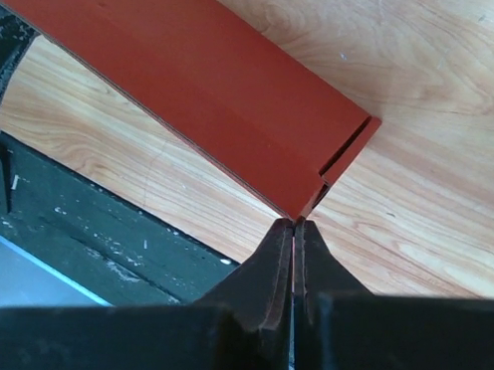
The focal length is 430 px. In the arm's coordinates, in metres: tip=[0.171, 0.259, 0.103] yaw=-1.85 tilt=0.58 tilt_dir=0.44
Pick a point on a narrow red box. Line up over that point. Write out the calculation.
Narrow red box: pixel (171, 49)
Where the gripper would land: (351, 140)
Gap right in the image: about -0.055 m
Gap up in the image: about 0.055 m
Image right, in the arm's axes = (cos(yaw), sin(yaw)) = (cos(-1.85), sin(-1.85)) = (-0.276, -0.961)
Image up, in the arm's axes = (-sin(yaw), cos(yaw)) = (0.961, -0.276)
Move = gap right * image right + gap up * image up = -0.055 * (-0.276, -0.961) + 0.055 * (0.961, -0.276) = (0.068, 0.038) m
Target = tip + move = (0.171, 0.259) + (0.068, 0.038) = (0.239, 0.297) m
Distance to move = sqrt(0.068^2 + 0.038^2) = 0.078 m
Already lined up (within 0.02 m)? 0.078 >= 0.02, so no
